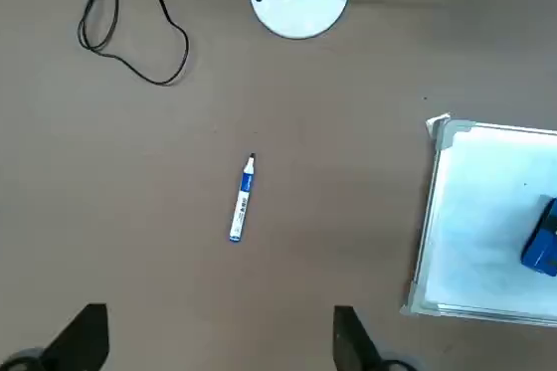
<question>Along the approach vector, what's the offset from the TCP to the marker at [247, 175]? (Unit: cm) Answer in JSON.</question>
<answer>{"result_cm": 42.3}</answer>
